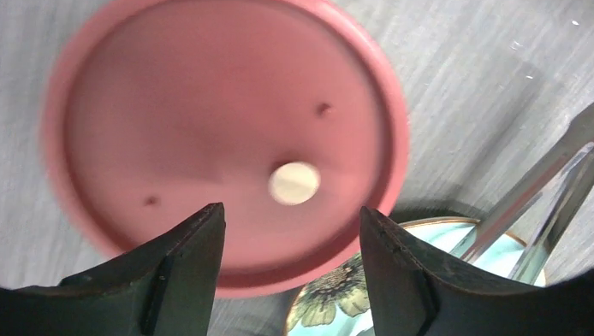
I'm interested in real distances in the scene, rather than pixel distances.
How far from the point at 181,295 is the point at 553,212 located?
9.05 inches

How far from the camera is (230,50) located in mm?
137

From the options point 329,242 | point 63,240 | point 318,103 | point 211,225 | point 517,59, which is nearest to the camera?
point 211,225

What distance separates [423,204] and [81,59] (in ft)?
0.712

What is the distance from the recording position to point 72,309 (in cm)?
4.9

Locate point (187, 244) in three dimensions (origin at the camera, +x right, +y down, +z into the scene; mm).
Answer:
(-29, 21, 100)

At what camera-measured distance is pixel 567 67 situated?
0.216m

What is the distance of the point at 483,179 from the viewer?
25.0cm

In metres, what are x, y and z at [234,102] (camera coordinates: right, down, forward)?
(-0.025, -0.026, 0.148)

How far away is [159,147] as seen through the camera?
0.154m

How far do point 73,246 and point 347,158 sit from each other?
204 mm

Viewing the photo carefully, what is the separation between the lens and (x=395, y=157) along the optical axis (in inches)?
6.09

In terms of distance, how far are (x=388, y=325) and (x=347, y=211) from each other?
7.8 cm

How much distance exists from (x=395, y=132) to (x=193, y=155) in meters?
0.084

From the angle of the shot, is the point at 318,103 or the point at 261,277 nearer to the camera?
the point at 318,103

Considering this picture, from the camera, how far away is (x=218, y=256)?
0.139 m

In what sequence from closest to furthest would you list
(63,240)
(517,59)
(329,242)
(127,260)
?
(127,260) < (329,242) < (517,59) < (63,240)

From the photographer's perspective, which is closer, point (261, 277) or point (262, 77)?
point (262, 77)

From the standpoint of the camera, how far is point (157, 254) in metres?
0.092

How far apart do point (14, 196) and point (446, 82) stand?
0.896 ft

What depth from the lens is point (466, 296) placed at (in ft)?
0.186

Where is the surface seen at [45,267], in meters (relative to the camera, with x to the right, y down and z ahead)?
(-0.177, 0.070, 0.258)

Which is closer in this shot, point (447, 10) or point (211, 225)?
point (211, 225)
